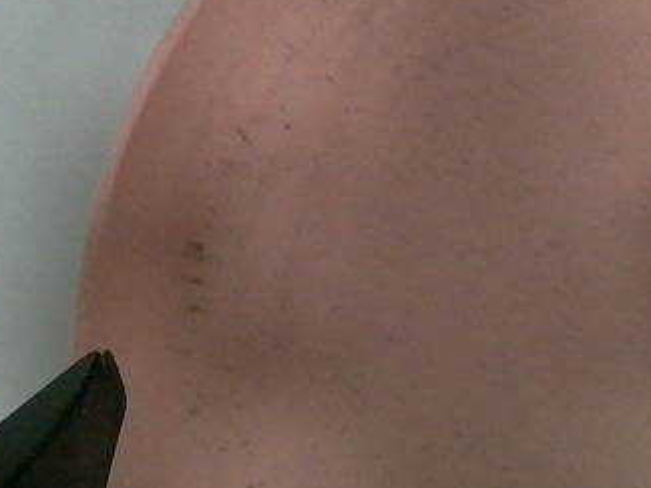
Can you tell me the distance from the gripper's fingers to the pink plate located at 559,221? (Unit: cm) approximately 7.1 cm
